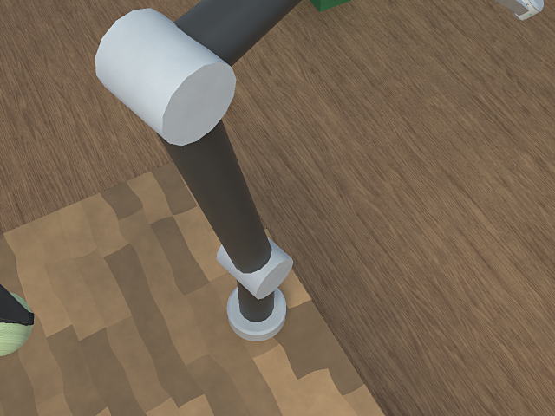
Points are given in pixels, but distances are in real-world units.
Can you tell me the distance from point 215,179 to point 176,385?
1.593ft

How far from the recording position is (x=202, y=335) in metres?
0.983

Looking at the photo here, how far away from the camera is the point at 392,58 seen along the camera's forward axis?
225.8 cm

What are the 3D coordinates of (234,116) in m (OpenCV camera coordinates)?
(-0.143, -0.306, 2.108)

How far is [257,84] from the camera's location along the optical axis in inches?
86.00

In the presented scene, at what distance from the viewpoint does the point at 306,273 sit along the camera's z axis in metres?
1.806

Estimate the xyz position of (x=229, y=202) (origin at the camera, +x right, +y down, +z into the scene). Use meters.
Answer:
(-0.047, -0.005, 0.613)

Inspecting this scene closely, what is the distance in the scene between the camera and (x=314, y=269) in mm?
1812

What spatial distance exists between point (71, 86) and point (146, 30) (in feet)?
6.098

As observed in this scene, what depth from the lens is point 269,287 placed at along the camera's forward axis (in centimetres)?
83.4

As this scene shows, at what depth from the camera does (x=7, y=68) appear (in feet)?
7.250

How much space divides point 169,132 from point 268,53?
1.889 m

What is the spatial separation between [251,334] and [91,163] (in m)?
1.228

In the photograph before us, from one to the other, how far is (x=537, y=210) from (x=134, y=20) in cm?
173.7

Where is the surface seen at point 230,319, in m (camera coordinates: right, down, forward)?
(-0.072, 0.170, 0.964)

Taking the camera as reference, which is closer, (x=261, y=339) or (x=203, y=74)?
(x=203, y=74)

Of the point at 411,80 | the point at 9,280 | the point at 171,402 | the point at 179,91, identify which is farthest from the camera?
the point at 411,80

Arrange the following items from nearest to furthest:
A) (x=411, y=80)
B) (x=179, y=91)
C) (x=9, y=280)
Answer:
(x=179, y=91) → (x=9, y=280) → (x=411, y=80)

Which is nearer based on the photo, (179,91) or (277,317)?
(179,91)

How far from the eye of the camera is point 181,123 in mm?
448

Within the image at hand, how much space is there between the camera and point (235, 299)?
3.210ft

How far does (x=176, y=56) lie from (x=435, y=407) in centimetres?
141.4
